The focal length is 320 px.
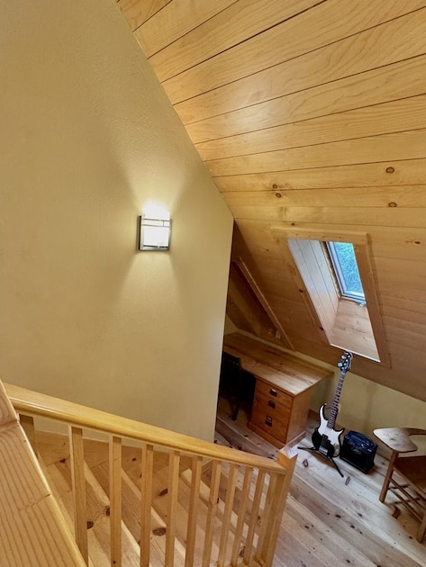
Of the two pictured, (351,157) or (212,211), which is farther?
(212,211)

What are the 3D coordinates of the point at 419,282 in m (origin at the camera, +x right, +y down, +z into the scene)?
(1.17, 0.00, 1.91)

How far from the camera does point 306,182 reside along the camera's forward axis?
184 centimetres

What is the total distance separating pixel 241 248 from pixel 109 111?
5.08ft

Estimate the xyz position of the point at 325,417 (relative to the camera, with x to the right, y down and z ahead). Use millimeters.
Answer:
(1147, 1385, 3257)

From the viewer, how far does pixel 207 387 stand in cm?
261

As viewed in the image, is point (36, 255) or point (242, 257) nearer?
point (36, 255)

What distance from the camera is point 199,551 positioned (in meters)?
1.57

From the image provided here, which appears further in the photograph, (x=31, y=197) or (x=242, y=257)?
(x=242, y=257)

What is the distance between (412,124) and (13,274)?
1.77 metres

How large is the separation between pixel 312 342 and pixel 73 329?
2.55m

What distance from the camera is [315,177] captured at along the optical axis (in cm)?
177

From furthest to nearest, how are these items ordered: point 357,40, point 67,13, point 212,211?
point 212,211 > point 67,13 > point 357,40

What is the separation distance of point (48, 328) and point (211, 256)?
120 centimetres

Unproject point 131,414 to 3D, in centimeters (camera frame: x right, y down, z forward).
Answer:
(-56, 90, 209)

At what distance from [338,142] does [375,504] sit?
2.87m

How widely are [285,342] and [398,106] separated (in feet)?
9.58

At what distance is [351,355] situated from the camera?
3.08m

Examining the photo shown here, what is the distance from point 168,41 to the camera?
154 centimetres

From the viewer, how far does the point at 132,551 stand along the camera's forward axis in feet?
4.13

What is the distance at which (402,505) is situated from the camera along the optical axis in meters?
2.65

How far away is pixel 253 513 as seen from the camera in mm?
1566

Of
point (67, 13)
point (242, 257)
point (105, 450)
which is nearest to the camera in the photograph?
point (67, 13)
